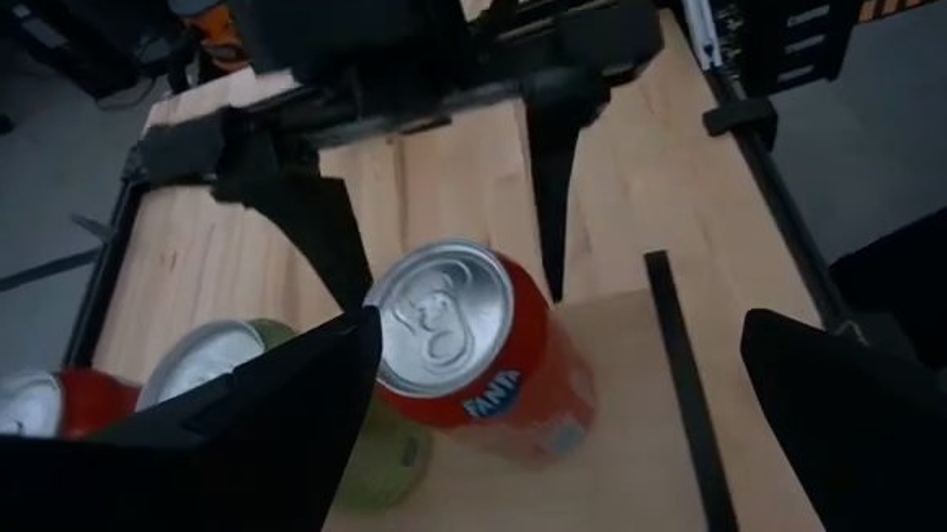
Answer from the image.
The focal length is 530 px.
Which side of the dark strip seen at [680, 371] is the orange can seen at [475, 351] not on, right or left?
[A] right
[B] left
[A]
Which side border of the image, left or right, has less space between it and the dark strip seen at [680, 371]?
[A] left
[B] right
[B]
